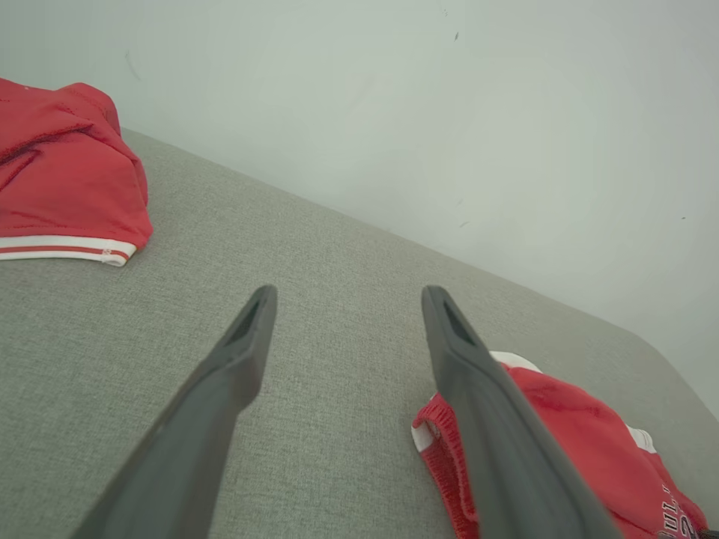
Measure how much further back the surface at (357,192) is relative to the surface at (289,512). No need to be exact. 43 cm
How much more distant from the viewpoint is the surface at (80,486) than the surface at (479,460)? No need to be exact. 9 cm
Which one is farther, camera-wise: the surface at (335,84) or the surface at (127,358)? the surface at (335,84)
